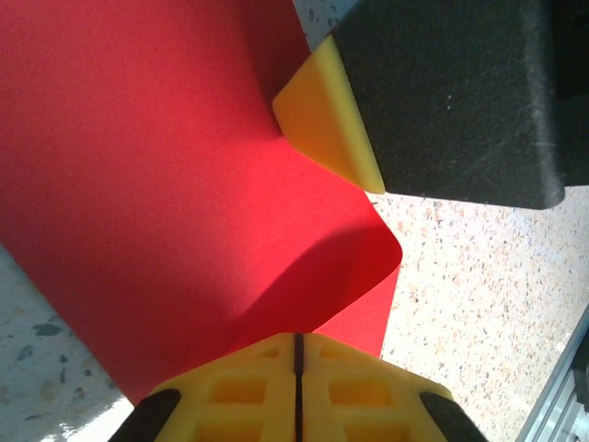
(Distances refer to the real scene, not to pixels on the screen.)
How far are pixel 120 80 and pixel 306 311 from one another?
90 mm

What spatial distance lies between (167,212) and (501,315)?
0.684 feet

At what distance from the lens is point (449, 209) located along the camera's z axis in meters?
0.171

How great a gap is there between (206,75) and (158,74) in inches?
0.50

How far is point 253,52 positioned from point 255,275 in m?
0.066

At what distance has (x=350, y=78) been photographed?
7.0 centimetres

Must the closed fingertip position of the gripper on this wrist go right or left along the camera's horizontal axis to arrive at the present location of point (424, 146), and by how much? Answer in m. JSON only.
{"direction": "right", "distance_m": 0.025}

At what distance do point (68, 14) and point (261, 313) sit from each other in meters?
0.092

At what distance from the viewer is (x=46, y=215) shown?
77 millimetres

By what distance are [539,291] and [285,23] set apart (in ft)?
0.809

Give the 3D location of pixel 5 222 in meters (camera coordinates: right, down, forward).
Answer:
(-0.060, 0.000, 0.073)

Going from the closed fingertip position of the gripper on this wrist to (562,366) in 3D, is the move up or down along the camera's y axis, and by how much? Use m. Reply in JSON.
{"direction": "down", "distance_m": 0.086}

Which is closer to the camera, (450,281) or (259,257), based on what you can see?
(259,257)

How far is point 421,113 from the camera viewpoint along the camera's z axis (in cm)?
6.9

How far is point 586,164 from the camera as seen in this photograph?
0.231 feet

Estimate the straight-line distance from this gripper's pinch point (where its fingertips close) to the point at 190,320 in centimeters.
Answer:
3.2

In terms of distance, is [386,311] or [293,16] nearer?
[293,16]

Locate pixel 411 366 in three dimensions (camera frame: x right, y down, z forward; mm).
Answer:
(55, 68, 166)

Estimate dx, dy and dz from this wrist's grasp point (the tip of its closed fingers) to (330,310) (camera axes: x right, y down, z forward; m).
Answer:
(0.012, -0.001, 0.039)

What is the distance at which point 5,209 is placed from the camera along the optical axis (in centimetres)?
7.3

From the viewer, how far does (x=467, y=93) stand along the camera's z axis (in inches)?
2.52

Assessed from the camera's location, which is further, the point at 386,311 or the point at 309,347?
the point at 386,311

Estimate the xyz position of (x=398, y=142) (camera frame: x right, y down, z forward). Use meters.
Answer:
(0.022, -0.016, 0.074)

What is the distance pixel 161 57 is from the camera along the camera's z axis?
0.088m

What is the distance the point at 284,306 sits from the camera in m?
0.120

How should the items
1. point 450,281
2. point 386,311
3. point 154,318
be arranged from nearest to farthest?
point 154,318
point 386,311
point 450,281

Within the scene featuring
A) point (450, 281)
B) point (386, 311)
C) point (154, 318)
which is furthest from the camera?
point (450, 281)
